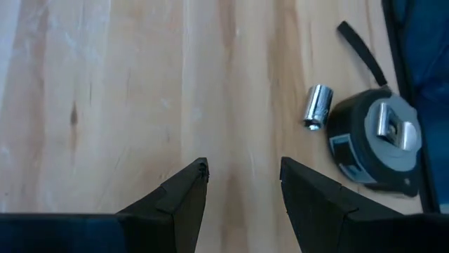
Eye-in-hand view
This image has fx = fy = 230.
**The small silver socket — how wide is it in reality? Give it in meters. Return JSON.**
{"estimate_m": 0.016}

**Next: overall length of the small silver socket. Give it in meters. Return JSON.**
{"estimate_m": 0.031}

**Depth to the small silver socket, please. Give it in meters. Return JSON.**
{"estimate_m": 0.151}

**Could you estimate how far the black tape measure is from the camera? Give it in meters. Return JSON.**
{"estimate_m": 0.136}

